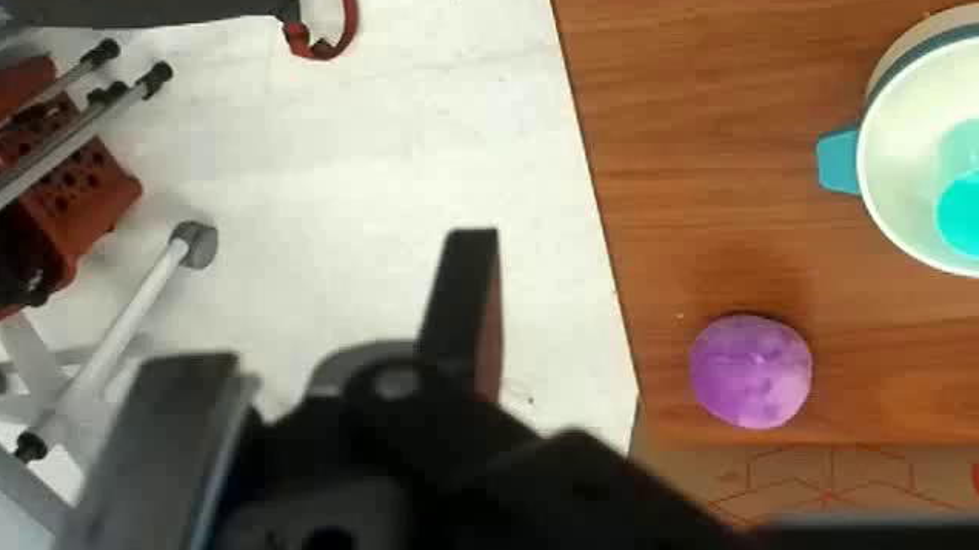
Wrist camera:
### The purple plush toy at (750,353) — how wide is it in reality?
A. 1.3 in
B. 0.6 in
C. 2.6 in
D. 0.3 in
C

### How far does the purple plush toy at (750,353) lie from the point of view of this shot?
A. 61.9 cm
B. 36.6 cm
A

